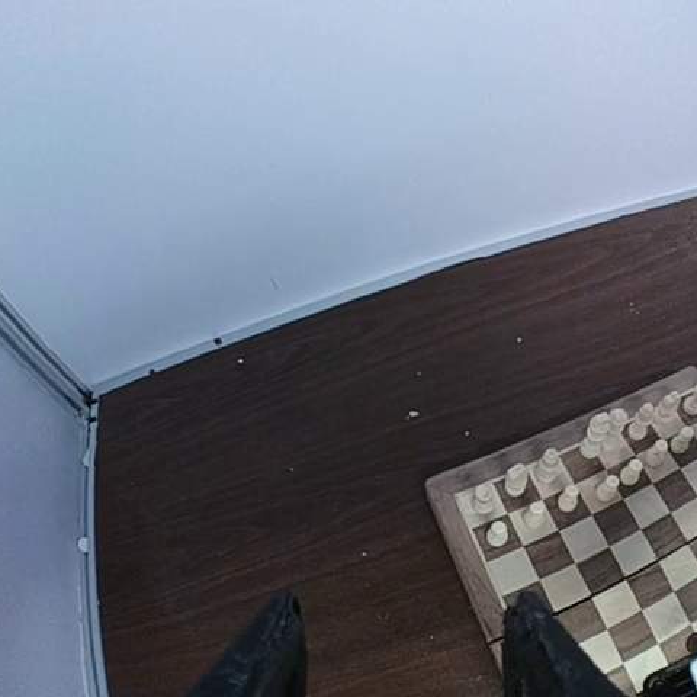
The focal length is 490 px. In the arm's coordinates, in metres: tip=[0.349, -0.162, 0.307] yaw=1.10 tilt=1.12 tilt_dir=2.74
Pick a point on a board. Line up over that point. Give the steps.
Board: at (633, 569)
Spot straight below the gripper: (459, 677)
Offset right in the picture ≈ 0.139 m
Offset up in the picture ≈ 0.065 m
Picture right, in the arm's axes = (cos(yaw), sin(yaw)) = (cos(1.10), sin(1.10)) = (0.454, 0.891)
Picture up, in the arm's axes = (-sin(yaw), cos(yaw)) = (-0.891, 0.454)
Move = offset right · picture right + offset up · picture up = 0.139 · (0.454, 0.891) + 0.065 · (-0.891, 0.454) = (0.005, 0.153) m
New position = tip + move = (0.349, -0.162) + (0.005, 0.153) = (0.354, -0.009) m
Length of the move = √(0.005² + 0.153²) = 0.153 m
Lined up already (within 0.02 m)? 0.153 ≥ 0.02, so no
